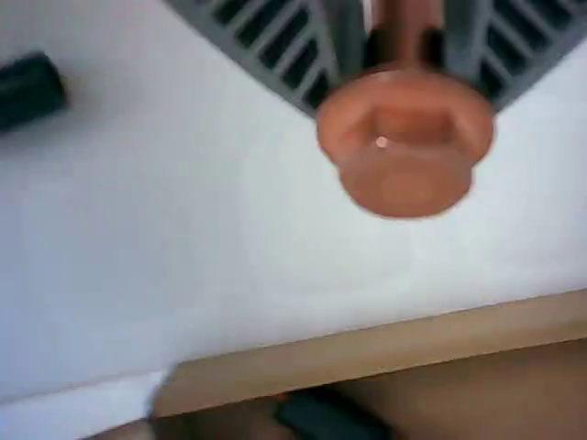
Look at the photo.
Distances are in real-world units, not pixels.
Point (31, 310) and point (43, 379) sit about 1.8in from each other.
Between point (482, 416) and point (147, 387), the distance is 8.5in.
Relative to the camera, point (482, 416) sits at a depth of 10.3in.
